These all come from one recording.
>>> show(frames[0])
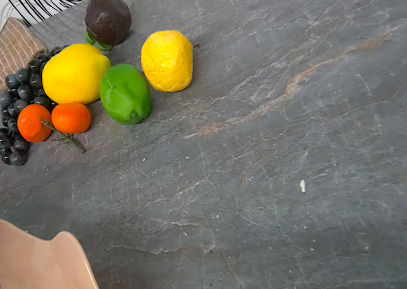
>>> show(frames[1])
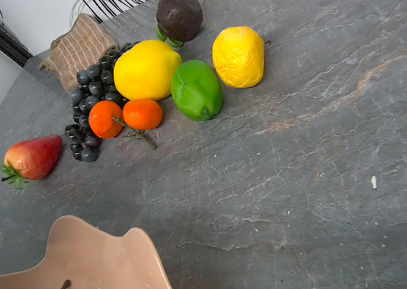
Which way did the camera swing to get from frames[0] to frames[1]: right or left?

Left.

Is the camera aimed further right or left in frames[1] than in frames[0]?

Left.

